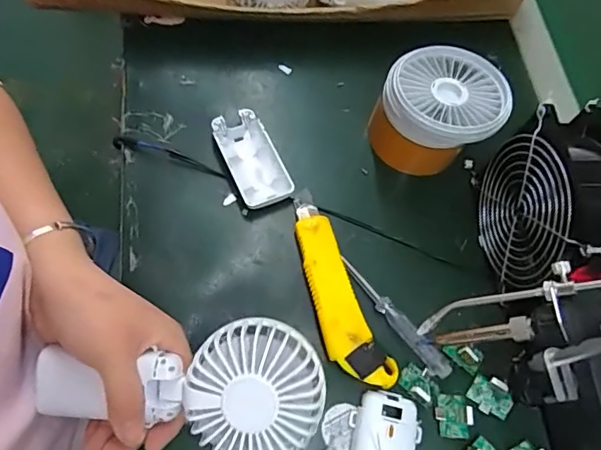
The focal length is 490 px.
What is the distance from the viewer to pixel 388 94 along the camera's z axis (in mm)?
406

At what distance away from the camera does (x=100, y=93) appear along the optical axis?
135.4 centimetres

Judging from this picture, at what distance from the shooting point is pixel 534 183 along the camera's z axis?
0.37 meters

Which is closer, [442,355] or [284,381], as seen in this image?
[284,381]

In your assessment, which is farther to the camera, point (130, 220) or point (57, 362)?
point (130, 220)

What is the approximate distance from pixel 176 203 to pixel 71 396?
178mm

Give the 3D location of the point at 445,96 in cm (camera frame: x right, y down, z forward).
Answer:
(11.3, -10.0, 39.1)

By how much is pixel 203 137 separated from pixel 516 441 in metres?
0.35

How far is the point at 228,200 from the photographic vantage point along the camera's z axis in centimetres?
42.6

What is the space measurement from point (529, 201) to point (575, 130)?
0.06 metres

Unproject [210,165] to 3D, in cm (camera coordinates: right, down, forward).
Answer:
(-8.0, -5.3, 43.6)

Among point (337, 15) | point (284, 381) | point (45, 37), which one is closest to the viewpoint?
point (284, 381)

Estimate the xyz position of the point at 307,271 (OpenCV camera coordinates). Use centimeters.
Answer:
(0.5, 3.8, 39.6)

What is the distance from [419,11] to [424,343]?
326mm

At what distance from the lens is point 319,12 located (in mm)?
480

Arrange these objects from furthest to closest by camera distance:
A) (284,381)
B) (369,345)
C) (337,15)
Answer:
(337,15)
(369,345)
(284,381)

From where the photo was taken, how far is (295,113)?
0.48 meters

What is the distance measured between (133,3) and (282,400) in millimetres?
382

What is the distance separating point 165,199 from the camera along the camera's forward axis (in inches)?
16.68

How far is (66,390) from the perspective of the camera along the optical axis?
0.30m

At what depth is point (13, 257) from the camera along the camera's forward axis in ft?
0.93

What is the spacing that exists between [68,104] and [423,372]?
4.239 feet

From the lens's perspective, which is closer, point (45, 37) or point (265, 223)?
point (265, 223)
